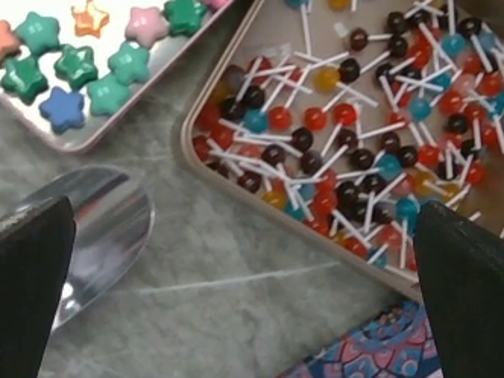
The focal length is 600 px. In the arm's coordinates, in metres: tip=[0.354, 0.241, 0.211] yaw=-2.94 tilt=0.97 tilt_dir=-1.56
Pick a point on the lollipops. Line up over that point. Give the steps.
Lollipops: at (371, 105)
Going straight down, the gripper lands at: (164, 195)
Gap right in the image ≈ 0.125 m
Gap up in the image ≈ 0.055 m
Image right, in the arm's axes = (cos(yaw), sin(yaw)) = (cos(-2.94), sin(-2.94)) = (-0.980, -0.200)
Image up, in the arm's axes = (-sin(yaw), cos(yaw)) = (0.200, -0.980)
Move = gap right · image right + gap up · image up = 0.125 · (-0.980, -0.200) + 0.055 · (0.200, -0.980) = (-0.112, -0.079) m
Target = tip + move = (0.354, 0.241) + (-0.112, -0.079) = (0.242, 0.162) m
Distance to move = √((-0.112)² + (-0.079)²) = 0.137 m
Lined up before the move (within 0.02 m)? 0.137 ≥ 0.02, so no
